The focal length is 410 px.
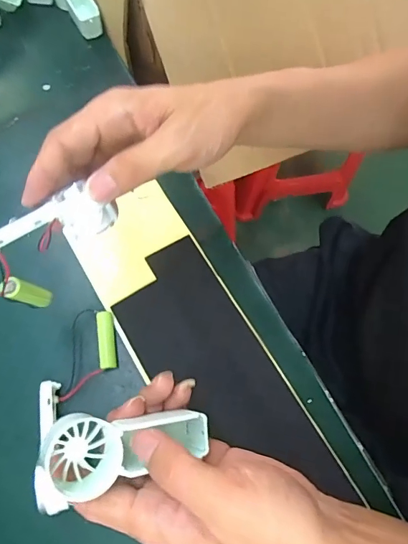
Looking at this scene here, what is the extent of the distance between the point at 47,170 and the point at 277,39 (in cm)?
31.1

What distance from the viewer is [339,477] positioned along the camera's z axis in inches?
13.87

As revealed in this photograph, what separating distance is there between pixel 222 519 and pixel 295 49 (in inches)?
17.48

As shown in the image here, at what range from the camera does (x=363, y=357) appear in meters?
0.46

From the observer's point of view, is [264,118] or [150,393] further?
[264,118]

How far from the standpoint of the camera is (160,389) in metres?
0.27

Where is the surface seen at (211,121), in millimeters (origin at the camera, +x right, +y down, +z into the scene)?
(5, -93, 248)

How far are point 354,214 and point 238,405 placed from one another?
111.1cm

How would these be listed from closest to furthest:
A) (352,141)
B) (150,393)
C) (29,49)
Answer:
(150,393)
(352,141)
(29,49)

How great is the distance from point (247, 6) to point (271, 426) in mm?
416

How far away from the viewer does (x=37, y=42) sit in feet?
1.62

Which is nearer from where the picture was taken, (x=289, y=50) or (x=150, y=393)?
(x=150, y=393)

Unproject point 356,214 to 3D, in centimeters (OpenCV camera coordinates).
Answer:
(50.4, -19.0, 134.3)

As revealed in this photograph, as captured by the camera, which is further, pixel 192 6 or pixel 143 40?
pixel 143 40

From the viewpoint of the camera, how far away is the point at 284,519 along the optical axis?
20.7 cm

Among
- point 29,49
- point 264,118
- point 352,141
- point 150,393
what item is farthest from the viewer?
point 29,49

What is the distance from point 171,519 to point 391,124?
0.34 m

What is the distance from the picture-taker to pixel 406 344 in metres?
0.38

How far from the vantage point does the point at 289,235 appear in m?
1.30

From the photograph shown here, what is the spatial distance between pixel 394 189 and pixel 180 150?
122.0cm

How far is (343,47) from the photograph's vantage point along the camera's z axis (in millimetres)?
445

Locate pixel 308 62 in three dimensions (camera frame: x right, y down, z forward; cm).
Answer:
(11.9, -23.7, 45.1)

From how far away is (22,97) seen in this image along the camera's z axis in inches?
18.14
